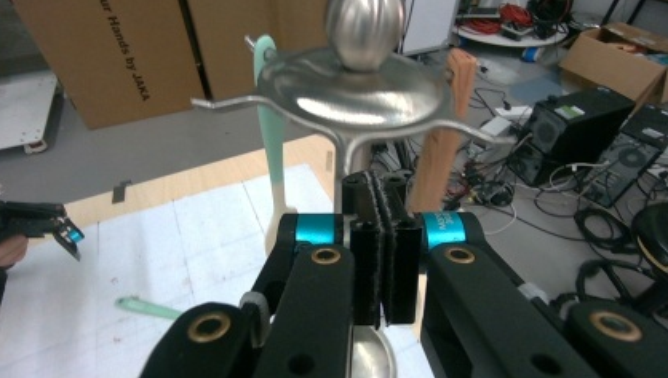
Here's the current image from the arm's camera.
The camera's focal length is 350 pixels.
Who is nearer to the camera, the spot at pixel 299,142 or the spot at pixel 107,340?
[1] the spot at pixel 107,340
[2] the spot at pixel 299,142
Answer:
1
Who is nearer to the camera, the spot at pixel 467,45 or the spot at pixel 553,289?
[1] the spot at pixel 553,289
[2] the spot at pixel 467,45
Answer:
1
Who is nearer to the camera, the spot at pixel 83,168 or the spot at pixel 601,75?
[1] the spot at pixel 601,75
[2] the spot at pixel 83,168
Answer:
2
What's the camera depth reading for the spot at pixel 167,83?
[1] 3.53m
[2] 1.81m
[3] 0.93m
[4] 6.89m
Answer:
2
